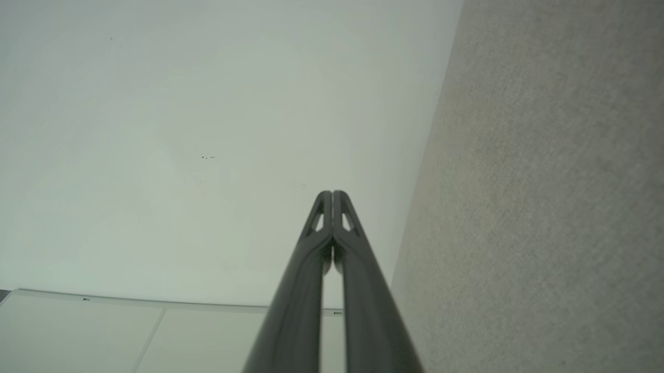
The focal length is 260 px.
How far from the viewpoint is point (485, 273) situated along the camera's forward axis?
0.696 feet

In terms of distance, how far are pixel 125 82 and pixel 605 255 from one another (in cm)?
76.6

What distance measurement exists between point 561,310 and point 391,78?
48.7cm

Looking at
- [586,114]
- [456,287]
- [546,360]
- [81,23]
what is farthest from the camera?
[81,23]

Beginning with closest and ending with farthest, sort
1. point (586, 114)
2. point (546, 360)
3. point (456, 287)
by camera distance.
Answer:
point (586, 114) → point (546, 360) → point (456, 287)

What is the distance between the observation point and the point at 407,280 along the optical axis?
17.22 inches

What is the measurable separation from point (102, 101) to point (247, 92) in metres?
0.34

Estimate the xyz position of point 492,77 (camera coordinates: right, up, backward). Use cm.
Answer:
(13.4, 8.8, -20.7)

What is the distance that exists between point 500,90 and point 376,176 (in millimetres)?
469

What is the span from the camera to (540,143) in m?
0.16

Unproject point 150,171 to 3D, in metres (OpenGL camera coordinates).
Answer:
(-0.460, 0.031, -0.634)

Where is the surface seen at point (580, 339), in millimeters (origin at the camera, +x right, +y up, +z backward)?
(136, -85, -130)

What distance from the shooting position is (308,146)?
619 mm

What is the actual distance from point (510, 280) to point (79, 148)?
0.88 metres

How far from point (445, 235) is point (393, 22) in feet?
1.34

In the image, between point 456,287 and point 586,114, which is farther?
point 456,287

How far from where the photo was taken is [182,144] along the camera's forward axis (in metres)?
0.61

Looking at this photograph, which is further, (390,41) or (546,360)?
(390,41)

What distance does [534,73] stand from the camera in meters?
0.16

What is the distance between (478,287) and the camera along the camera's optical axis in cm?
22.3

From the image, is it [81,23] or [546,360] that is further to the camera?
[81,23]

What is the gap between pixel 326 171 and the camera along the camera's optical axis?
0.66 metres

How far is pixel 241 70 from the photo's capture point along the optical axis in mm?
526
